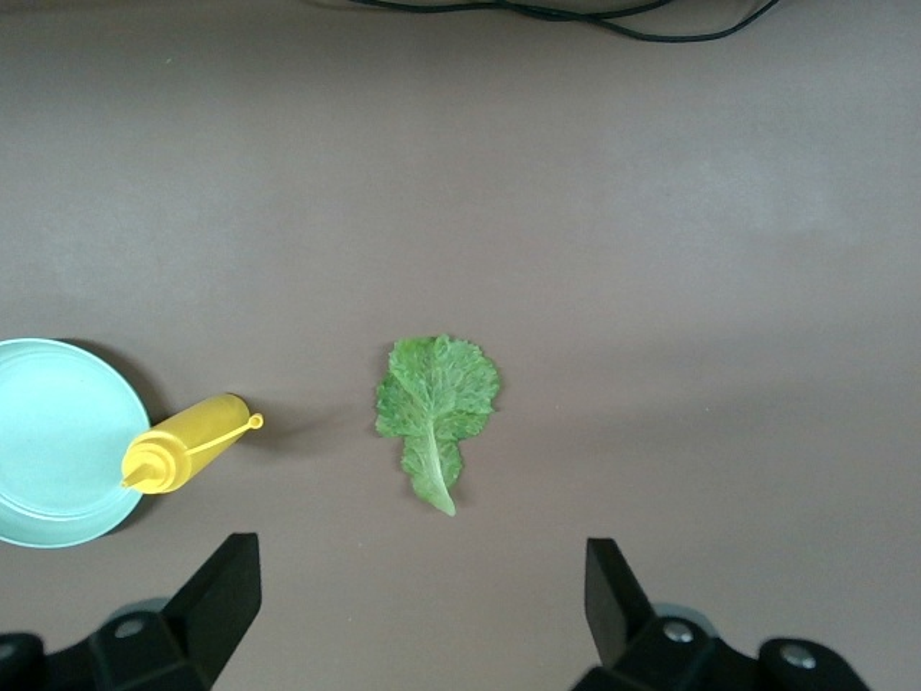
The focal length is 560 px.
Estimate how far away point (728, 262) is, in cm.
55.0
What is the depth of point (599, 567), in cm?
13.1
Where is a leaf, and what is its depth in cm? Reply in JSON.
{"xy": [439, 387], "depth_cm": 53.2}
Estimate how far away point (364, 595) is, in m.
0.571
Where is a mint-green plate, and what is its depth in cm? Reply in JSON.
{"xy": [72, 416], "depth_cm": 52.4}
